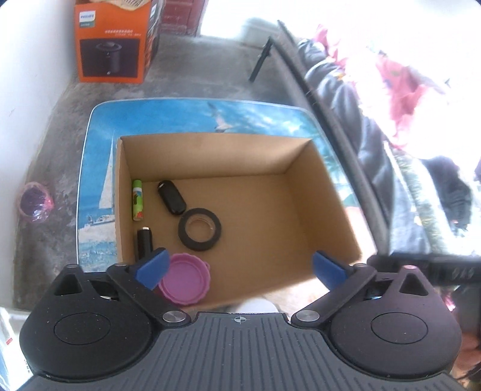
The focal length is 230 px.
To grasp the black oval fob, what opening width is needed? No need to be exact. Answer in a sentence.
The black oval fob measures 29 mm across.
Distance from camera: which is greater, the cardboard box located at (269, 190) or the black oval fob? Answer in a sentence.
Between the cardboard box located at (269, 190) and the black oval fob, the one lying at greater depth is the cardboard box.
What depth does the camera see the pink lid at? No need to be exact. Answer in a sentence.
The distance between the camera and the pink lid comes out to 292 mm.
